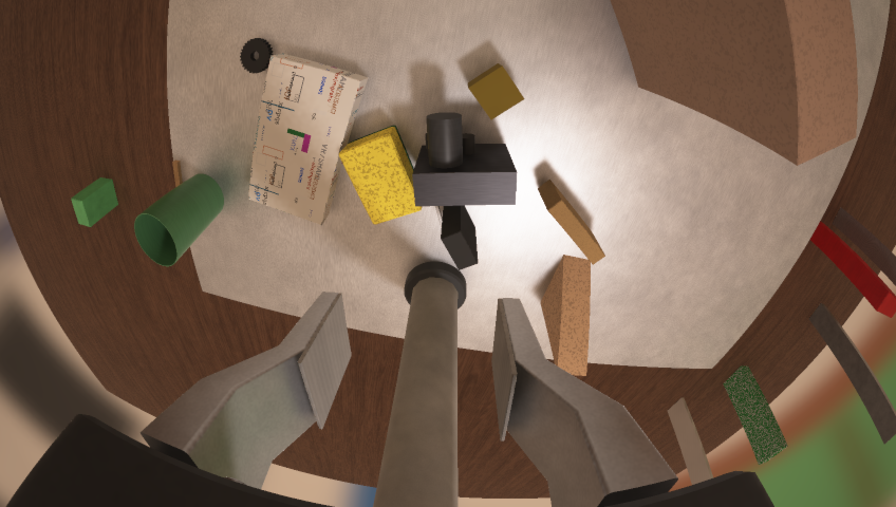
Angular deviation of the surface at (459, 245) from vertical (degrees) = 90
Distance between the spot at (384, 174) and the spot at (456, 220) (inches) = 3.7
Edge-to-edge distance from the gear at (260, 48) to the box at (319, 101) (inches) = 0.5
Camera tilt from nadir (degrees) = 35
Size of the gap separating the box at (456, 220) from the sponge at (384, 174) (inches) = 1.1
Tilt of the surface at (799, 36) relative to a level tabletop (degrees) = 0
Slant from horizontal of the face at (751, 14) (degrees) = 90
